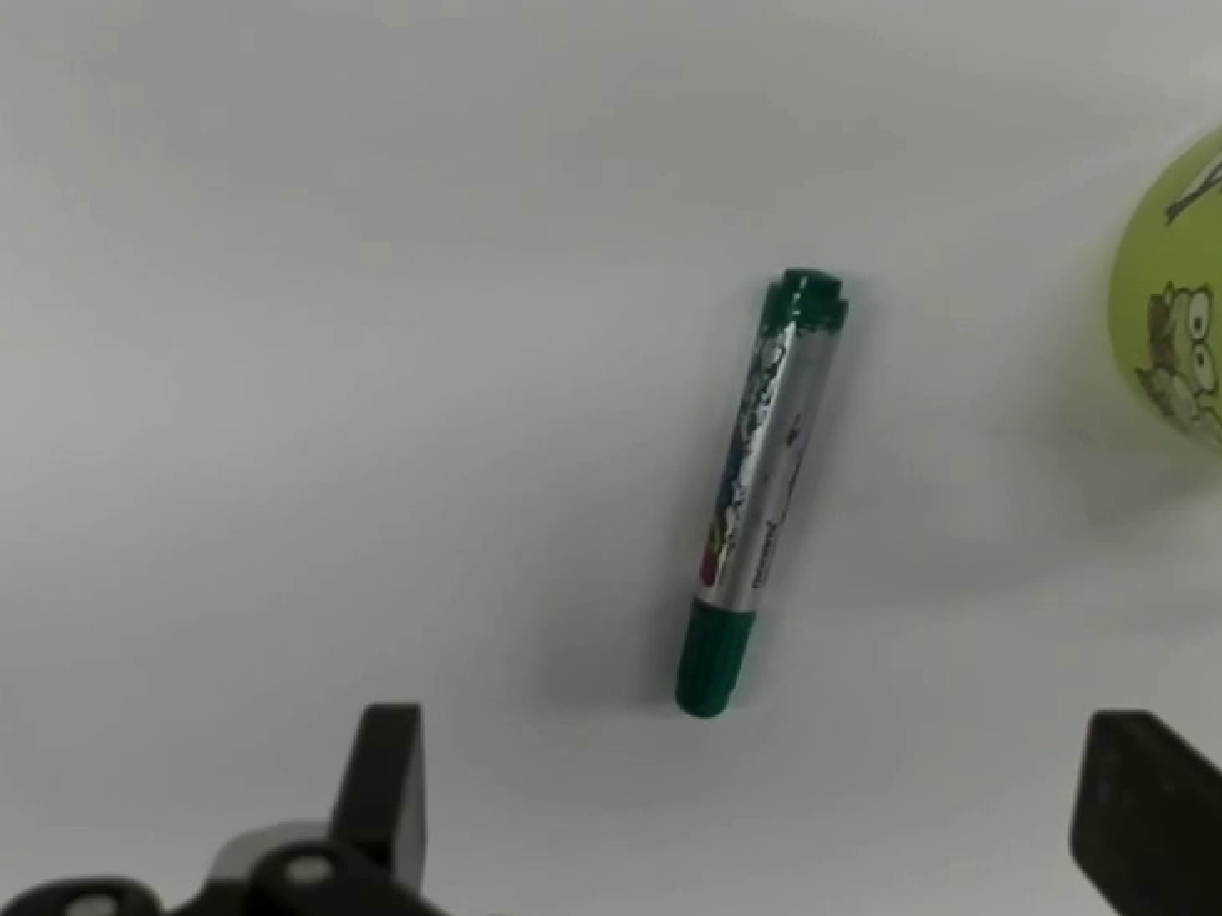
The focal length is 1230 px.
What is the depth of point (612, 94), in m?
0.294
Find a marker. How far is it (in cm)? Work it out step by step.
Location: (759, 483)
Edge pixels: (702, 718), (814, 271)
Span in pixels = √((814 - 702)² + (718 - 271)²) = 461 px
Actual span ≈ 12.0 cm
Distance from the camera = focal length · actual span / span in pixels = 1230 · 12.0 / 461 = 32.0 cm
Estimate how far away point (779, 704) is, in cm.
34.9
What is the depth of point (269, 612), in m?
0.348
